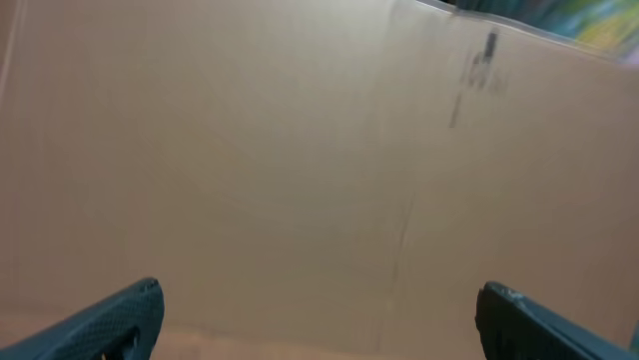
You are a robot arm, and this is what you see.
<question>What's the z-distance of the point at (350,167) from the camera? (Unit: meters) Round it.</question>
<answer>Maybe 0.66 meters.</answer>
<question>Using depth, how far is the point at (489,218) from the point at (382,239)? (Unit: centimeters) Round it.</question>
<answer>I'd say 26 centimeters.</answer>
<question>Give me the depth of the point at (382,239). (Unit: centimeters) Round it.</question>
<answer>69 centimeters.</answer>
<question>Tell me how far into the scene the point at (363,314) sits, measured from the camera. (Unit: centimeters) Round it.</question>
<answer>69 centimeters.</answer>
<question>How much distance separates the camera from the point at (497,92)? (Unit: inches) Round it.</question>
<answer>Estimated at 28 inches.</answer>
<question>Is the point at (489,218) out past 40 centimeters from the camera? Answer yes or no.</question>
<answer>yes</answer>
